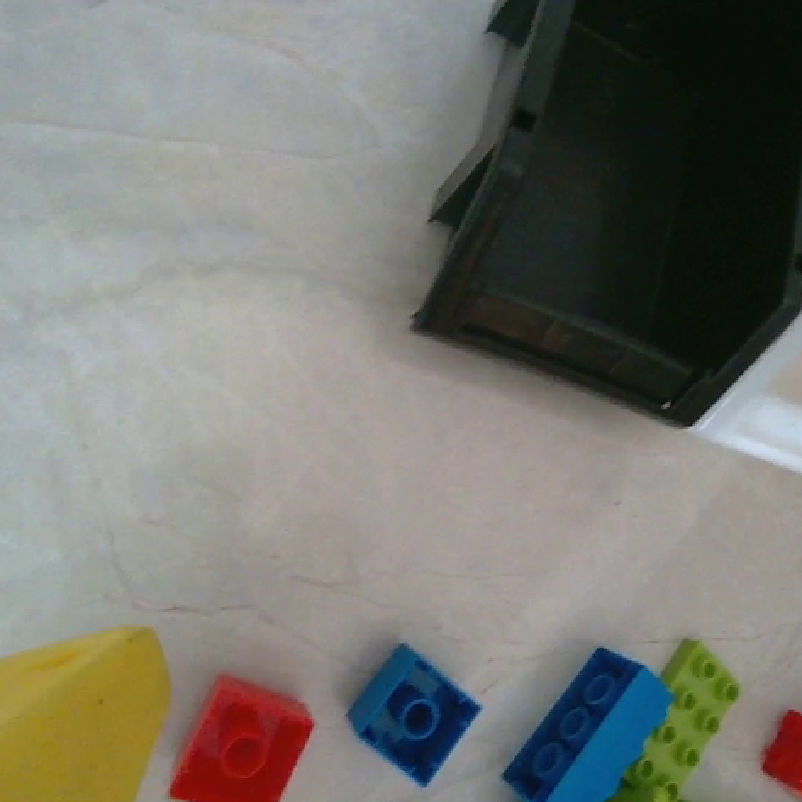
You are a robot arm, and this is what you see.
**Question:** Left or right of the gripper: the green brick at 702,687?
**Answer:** The answer is right.

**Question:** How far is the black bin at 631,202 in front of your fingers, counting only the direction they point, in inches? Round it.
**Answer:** Roughly 10 in ahead of the tips.

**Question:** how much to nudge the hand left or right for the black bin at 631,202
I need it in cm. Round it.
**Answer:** Just about 6 cm right.

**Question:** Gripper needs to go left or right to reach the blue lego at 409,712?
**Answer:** Left for the blue lego at 409,712.

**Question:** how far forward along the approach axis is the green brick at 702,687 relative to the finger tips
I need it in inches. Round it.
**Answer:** Approximately 5 in.

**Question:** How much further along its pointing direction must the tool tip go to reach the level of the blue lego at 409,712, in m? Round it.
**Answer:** 0.09 m along the approach axis.

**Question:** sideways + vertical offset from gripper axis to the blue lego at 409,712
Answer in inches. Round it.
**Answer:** Move 1 in left and 5 in down.

